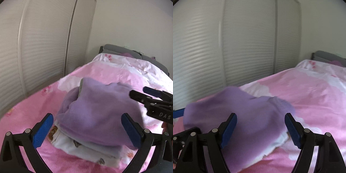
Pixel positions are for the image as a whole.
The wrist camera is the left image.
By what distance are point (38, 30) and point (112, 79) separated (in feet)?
2.882

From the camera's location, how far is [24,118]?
22.1cm

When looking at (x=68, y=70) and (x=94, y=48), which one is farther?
(x=94, y=48)

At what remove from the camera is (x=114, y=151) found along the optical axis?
0.110 m

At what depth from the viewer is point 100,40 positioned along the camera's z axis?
5.890 feet

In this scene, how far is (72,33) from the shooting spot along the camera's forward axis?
3.920 ft

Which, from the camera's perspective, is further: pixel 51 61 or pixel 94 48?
pixel 94 48

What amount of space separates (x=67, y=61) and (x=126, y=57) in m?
1.019

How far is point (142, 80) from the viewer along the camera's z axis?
0.487m

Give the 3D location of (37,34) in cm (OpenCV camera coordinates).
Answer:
(-52.0, -55.2, 62.3)

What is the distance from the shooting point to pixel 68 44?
122.9 centimetres

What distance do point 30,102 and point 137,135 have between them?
0.369m

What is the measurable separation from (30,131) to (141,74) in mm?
700

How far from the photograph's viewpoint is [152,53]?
1.421 metres

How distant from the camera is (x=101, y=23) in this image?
1.580 metres

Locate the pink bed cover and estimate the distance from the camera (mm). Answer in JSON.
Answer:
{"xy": [25, 114], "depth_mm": 235}

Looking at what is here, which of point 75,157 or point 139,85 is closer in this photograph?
point 75,157

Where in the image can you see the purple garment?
(96, 110)

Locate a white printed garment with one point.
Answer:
(75, 148)

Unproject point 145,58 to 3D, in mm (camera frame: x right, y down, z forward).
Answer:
(1335, -670, 1442)
